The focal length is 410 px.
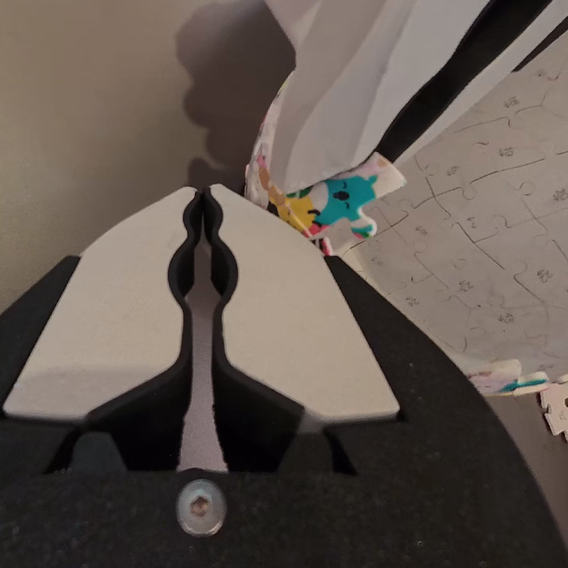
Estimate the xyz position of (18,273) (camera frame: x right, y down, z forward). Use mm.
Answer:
(-100, -5, 138)

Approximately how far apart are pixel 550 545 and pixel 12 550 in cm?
6.3

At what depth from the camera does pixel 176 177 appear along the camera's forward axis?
0.17m

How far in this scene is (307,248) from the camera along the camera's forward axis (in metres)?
0.10

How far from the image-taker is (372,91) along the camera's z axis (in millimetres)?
74

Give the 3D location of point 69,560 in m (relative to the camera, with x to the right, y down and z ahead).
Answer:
(-0.024, 0.029, 0.046)

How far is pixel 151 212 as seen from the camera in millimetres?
104

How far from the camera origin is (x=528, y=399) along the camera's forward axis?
285 mm

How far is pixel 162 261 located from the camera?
9.0 cm

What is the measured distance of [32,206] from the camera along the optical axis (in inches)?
5.57

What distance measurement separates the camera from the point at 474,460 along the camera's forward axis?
0.07m

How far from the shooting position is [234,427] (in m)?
0.08

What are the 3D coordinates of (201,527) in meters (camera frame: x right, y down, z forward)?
(-0.012, 0.030, 0.056)
